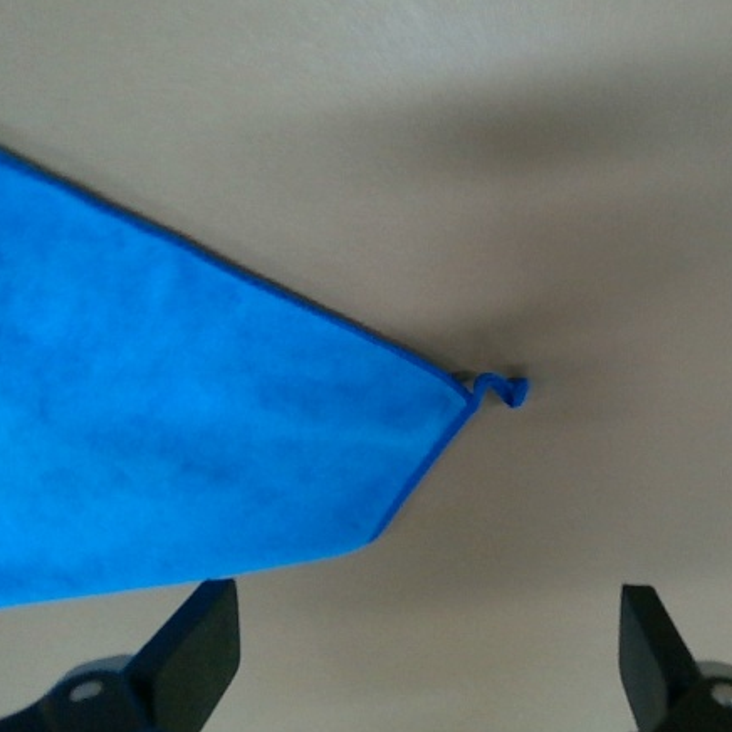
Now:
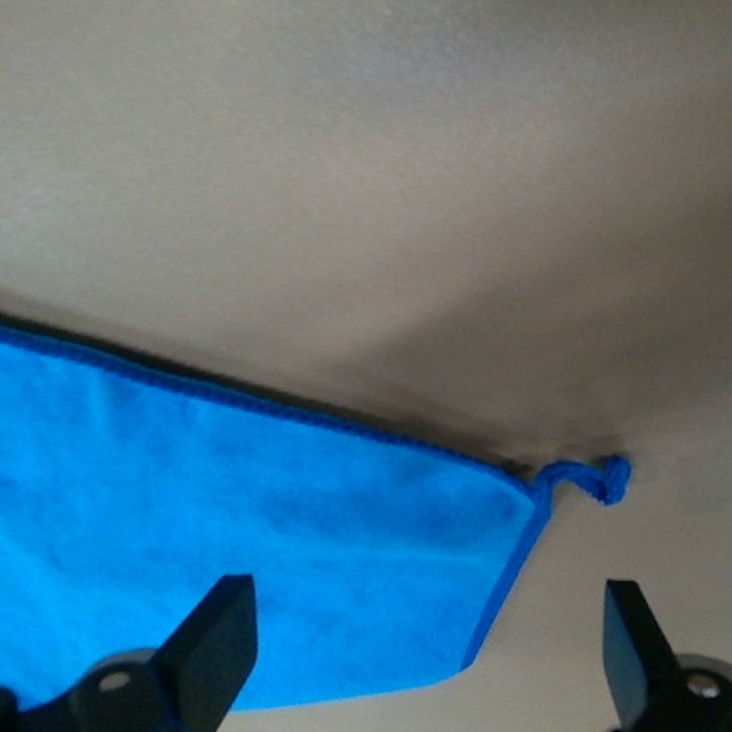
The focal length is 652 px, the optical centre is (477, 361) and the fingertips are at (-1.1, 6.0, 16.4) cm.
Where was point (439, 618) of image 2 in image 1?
[363, 496]
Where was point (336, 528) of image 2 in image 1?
[310, 411]
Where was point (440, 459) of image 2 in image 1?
[411, 363]
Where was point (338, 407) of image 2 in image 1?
[348, 317]
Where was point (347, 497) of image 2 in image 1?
[329, 386]
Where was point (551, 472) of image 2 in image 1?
[482, 380]
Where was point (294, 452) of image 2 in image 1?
[304, 345]
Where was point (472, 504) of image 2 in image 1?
[420, 402]
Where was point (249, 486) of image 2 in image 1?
[254, 368]
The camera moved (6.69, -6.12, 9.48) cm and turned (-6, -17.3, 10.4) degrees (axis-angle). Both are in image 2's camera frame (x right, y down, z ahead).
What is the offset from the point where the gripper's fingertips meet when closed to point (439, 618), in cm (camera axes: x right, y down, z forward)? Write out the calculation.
Same point in image 1: (363, 496)
Lens distortion: small
Without the rotation = (363, 496) rotated by (6, 17.3, -10.4) degrees = (580, 426)
Parallax in y = 426 - 618 = -192 px
Pixels from centre = 426 - 361 = 65 px
Depth = (focal length * move down - pixels from centre * move ahead) / parallax = (652 * (-6.12) - 65 * 9.48) / (-192) = (-3990.24 - 616.2) / (-192) = -4606.44 / (-192) = 24.0 cm
Right of the camera = (x - centre x) * depth / focal length = (439 - 477) * 24.0 / 652 = -1.4 cm
Down from the camera = (y - centre y) * depth / focal length = (618 - 361) * 24.0 / 652 = 9.5 cm
Offset = (right, down, depth) - fingertips = (-1.4, 9.5, 24.0) - (-1.1, 6.0, 16.4) = (-0.3, 3.5, 7.6) cm
Between the fingers? no
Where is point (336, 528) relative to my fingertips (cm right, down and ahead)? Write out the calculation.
Same point in image 1: (310, 411)
Lens distortion: small
Without the rotation = (310, 411) rotated by (6, 17.3, -10.4) degrees = (515, 353)
Parallax in x = 515 - 336 = 179 px
Pixels from centre = 515 - 477 = 38 px
Depth = (focal length * move right - pixels from centre * move ahead) / parallax = (652 * 6.69 - 38 * 9.48) / 179 = (4361.88 - 360.24) / 179 = 4001.64 / 179 = 22.4 cm
Right of the camera = (x - centre x) * depth / focal length = (336 - 477) * 22.4 / 652 = -4.8 cm
Down from the camera = (y - centre y) * depth / focal length = (528 - 361) * 22.4 / 652 = 5.7 cm
Offset = (right, down, depth) - fingertips = (-4.8, 5.7, 22.4) - (-1.1, 6.0, 16.4) = (-3.7, -0.3, 6.0) cm
Between the fingers? no
